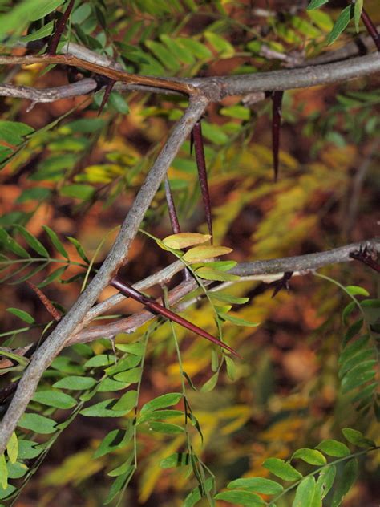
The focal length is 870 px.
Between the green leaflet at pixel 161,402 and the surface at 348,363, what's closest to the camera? The green leaflet at pixel 161,402
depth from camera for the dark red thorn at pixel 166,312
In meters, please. 0.414 meters
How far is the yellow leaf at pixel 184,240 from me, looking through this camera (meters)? 0.430 meters
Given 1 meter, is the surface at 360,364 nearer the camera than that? Yep
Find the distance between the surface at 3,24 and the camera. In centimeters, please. 32.4 centimeters
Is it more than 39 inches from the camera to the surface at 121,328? Nope
